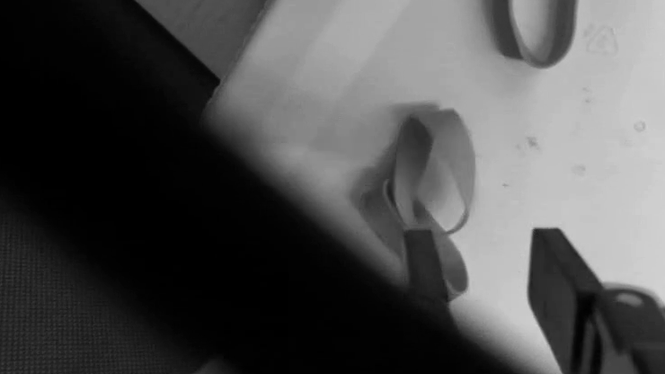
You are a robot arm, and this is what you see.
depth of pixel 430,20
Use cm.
23.8cm
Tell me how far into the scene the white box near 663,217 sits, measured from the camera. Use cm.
23.9cm
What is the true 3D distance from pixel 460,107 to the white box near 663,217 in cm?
8.6cm
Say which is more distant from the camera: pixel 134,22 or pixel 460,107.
pixel 134,22
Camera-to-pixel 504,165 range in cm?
24.9cm
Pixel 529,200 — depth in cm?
25.1cm
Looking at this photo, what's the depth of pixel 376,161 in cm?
26.3cm
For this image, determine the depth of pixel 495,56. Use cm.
23.6cm
